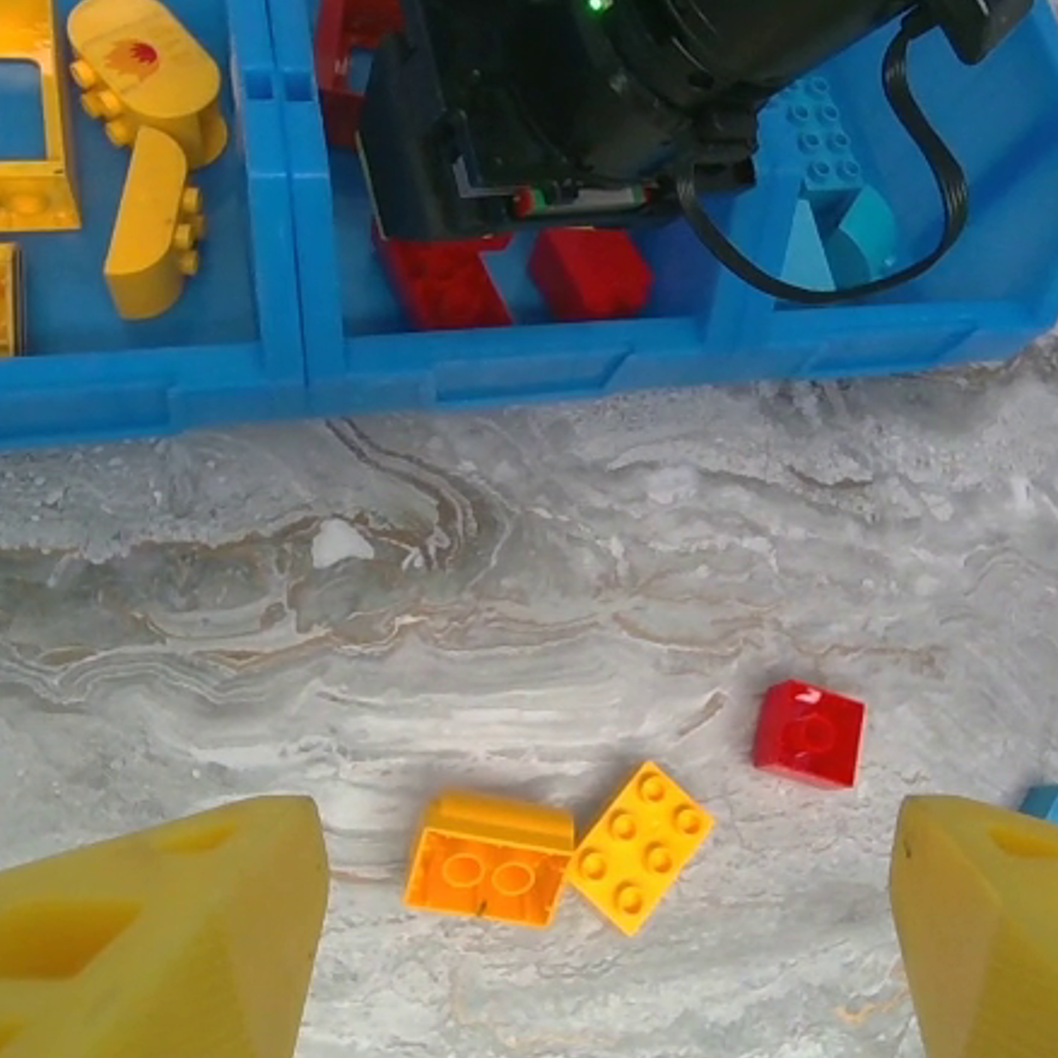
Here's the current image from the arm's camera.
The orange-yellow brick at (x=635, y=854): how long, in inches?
1.9
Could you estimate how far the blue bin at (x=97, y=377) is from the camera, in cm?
28.4
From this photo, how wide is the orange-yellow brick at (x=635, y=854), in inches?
1.2
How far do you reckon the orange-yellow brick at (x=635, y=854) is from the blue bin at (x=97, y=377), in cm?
22.7
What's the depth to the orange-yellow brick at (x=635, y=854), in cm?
31.2
